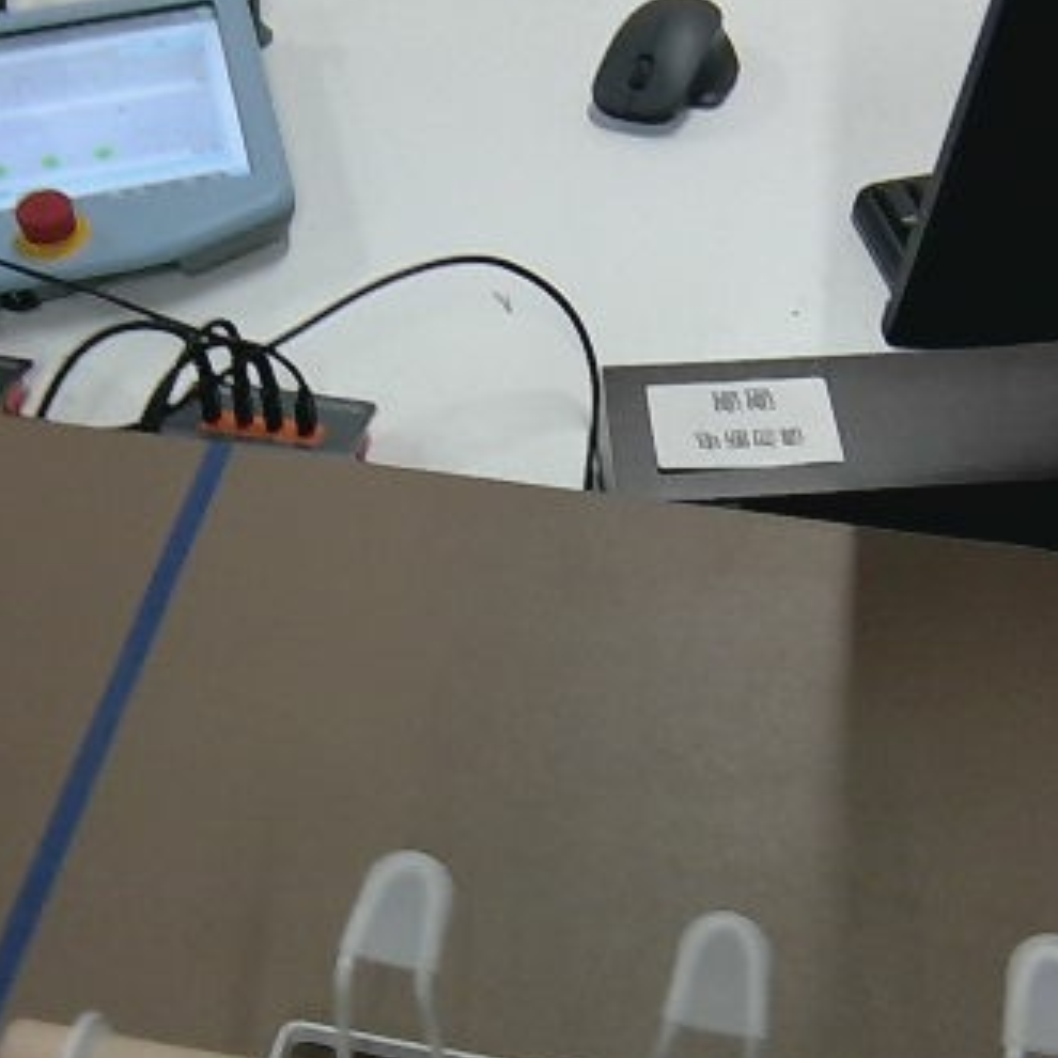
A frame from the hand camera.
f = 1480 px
depth at the mouse ... 77.6 cm.
the mouse width (real) ... 7.6 cm.
